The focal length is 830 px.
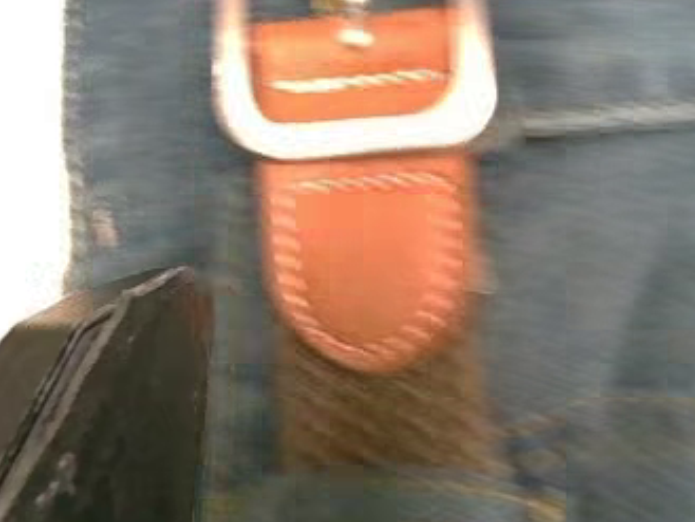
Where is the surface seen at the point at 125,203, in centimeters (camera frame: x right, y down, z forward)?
(-3.8, -1.0, 14.8)

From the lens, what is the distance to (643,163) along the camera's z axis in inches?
5.92

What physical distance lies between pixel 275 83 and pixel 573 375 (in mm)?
68

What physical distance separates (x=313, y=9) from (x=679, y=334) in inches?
3.33

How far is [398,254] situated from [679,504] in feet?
0.19

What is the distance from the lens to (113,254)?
145mm

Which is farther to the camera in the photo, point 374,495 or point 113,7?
point 113,7

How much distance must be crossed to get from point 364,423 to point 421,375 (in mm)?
11

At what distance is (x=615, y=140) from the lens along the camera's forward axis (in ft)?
0.50

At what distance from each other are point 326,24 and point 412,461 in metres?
0.07

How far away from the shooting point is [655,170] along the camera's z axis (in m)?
0.15

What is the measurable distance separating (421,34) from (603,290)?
0.176ft

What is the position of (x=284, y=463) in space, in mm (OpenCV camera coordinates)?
(-9, 28, 120)

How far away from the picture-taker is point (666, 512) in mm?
126

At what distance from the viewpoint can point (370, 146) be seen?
0.13 metres

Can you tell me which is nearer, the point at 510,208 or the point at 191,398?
the point at 191,398

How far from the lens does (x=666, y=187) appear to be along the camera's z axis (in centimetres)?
14.9

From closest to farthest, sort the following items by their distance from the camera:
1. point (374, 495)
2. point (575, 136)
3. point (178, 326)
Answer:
1. point (178, 326)
2. point (374, 495)
3. point (575, 136)

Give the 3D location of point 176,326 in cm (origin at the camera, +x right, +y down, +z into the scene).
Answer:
(-1.8, 0.7, 9.1)

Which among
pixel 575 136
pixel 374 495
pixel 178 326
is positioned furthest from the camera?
pixel 575 136

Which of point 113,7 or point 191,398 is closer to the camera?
point 191,398

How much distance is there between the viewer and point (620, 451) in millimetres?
130

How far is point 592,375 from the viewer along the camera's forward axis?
0.13 m
